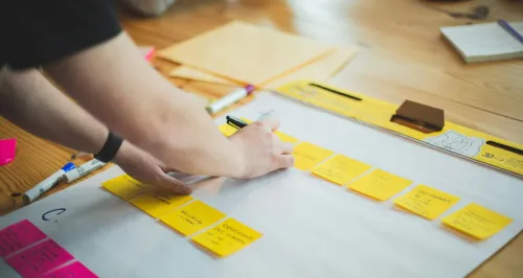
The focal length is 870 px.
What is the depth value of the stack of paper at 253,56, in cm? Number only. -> 198.9
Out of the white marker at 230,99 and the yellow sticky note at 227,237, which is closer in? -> yellow sticky note
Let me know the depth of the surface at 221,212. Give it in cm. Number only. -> 142.5
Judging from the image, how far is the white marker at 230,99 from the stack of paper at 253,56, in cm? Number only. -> 24.7
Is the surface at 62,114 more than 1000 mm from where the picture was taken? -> yes
